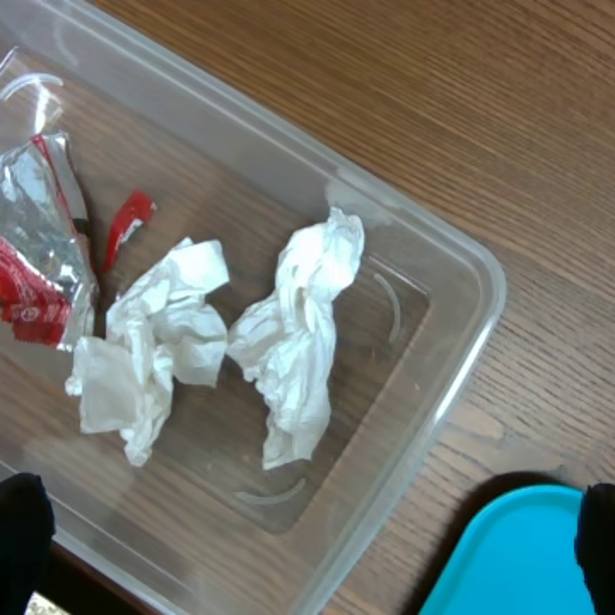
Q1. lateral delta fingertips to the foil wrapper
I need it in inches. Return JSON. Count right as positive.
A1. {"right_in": -6.8}

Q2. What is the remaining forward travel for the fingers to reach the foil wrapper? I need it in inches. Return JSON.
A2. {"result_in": 9.2}

